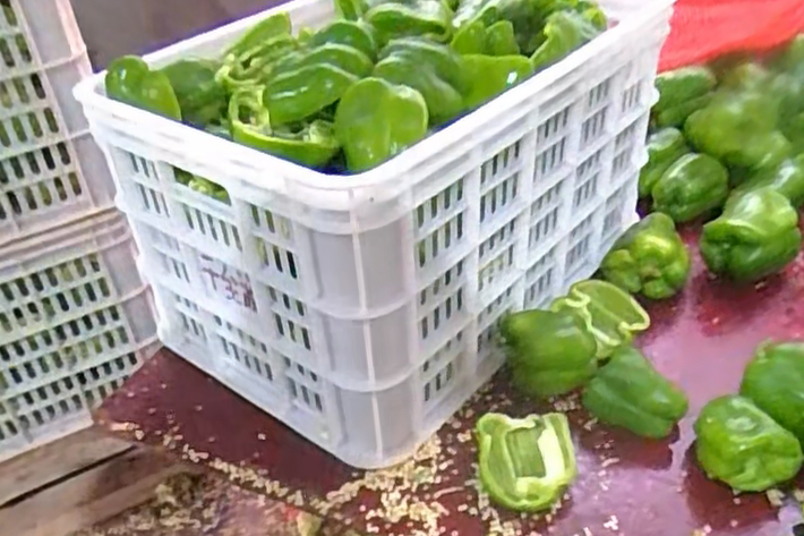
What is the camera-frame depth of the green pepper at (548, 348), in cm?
68.2
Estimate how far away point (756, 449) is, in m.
0.565
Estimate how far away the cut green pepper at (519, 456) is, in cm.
60.9
